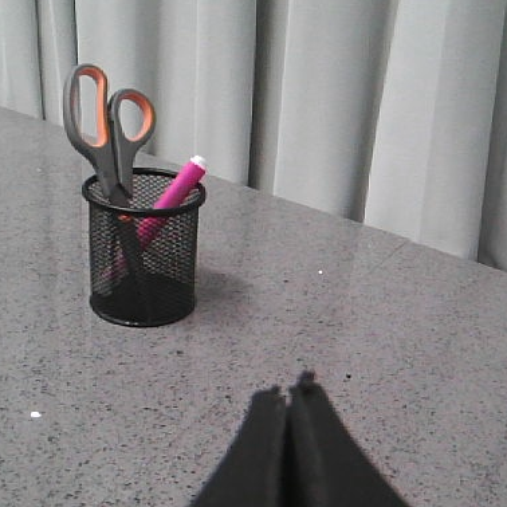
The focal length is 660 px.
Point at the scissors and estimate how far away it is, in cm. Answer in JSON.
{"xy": [111, 152], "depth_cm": 47.6}
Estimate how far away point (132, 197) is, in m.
0.48
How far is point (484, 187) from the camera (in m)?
0.64
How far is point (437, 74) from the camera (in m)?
0.61
